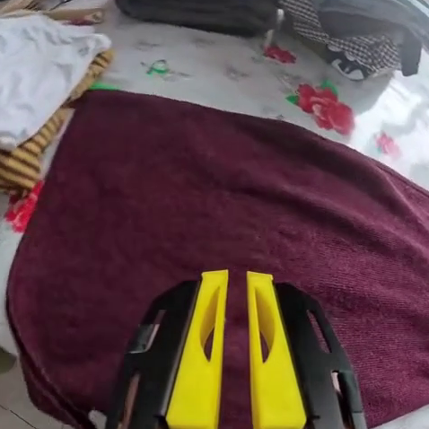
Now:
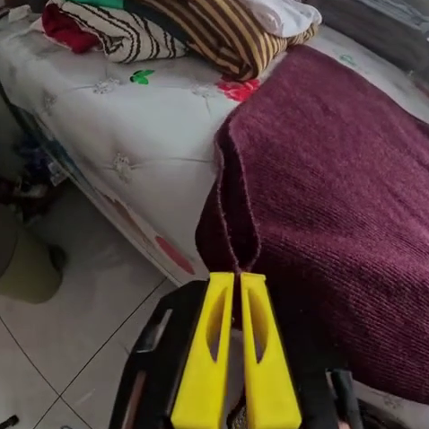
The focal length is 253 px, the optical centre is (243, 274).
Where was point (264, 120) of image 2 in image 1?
[36, 258]
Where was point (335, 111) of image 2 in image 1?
[113, 185]
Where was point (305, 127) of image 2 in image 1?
[79, 235]
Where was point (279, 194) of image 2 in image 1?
[63, 337]
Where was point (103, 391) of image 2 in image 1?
hidden
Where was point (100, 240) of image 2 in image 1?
hidden
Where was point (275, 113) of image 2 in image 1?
[49, 235]
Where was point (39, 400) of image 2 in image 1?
out of view
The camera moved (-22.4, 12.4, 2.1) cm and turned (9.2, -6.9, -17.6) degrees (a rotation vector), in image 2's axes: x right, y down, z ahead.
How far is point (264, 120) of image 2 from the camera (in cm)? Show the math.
Match in image 1: (36, 258)
Lens distortion: too large to triangulate
Depth: about 25.6 cm
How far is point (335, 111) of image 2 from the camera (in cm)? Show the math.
Match in image 1: (113, 185)
Lens distortion: too large to triangulate
Depth: about 29.9 cm
